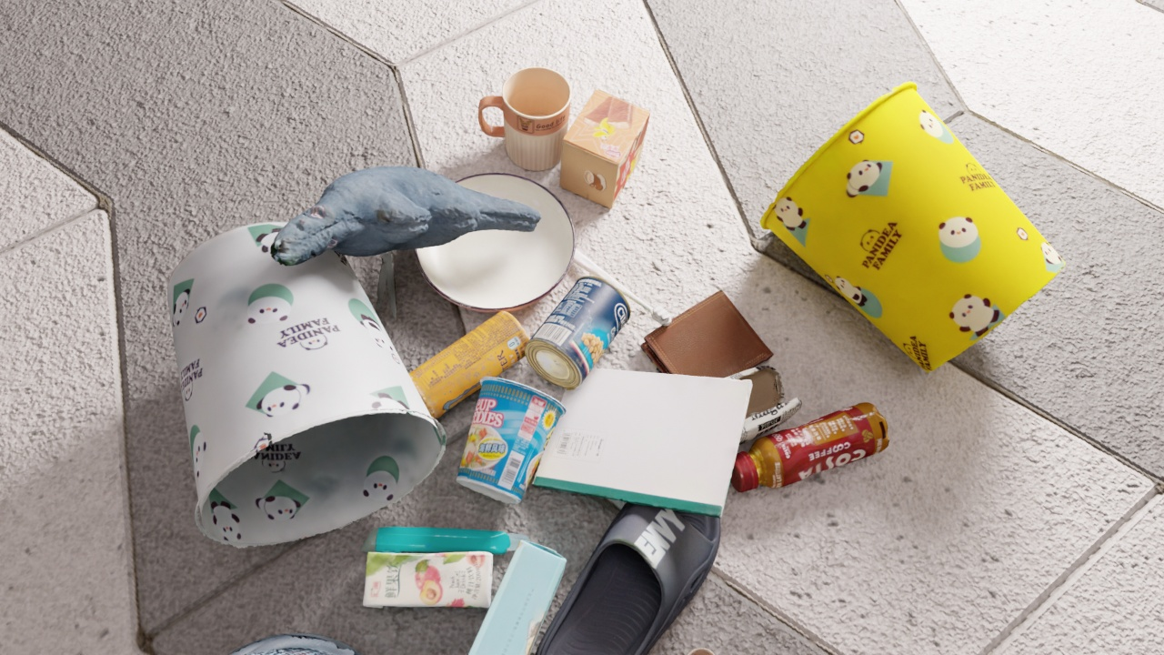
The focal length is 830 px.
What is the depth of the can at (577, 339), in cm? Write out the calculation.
Opposite edges: (612, 286), (542, 378)
Physical span across the line of sight ≈ 12.8 cm
Apparent span = √((612 − 542)² + (378 − 286)²) = 116 px
Distance from the camera = focal length × physical span / apparent span = 830 × 12.8 / 116 = 91.6 cm
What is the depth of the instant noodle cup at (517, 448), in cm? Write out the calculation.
Opposite edges: (527, 385), (481, 494)
Physical span across the line of sight ≈ 12.3 cm
Apparent span = √((527 − 481)² + (494 − 385)²) = 118 px
Distance from the camera = focal length × physical span / apparent span = 830 × 12.3 / 118 = 86.5 cm
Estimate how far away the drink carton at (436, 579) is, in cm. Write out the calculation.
Opposite edges: (365, 579), (493, 580)
Physical span across the line of sight ≈ 12.7 cm
Apparent span = √((493 − 365)² + (580 − 579)²) = 128 px
Distance from the camera = focal length × physical span / apparent span = 830 × 12.7 / 128 = 82.4 cm
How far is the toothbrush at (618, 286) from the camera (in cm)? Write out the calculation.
Opposite edges: (573, 253), (669, 323)
Physical span across the line of sight ≈ 14.1 cm
Apparent span = √((669 − 573)² + (323 − 253)²) = 119 px
Distance from the camera = focal length × physical span / apparent span = 830 × 14.1 / 119 = 98.3 cm
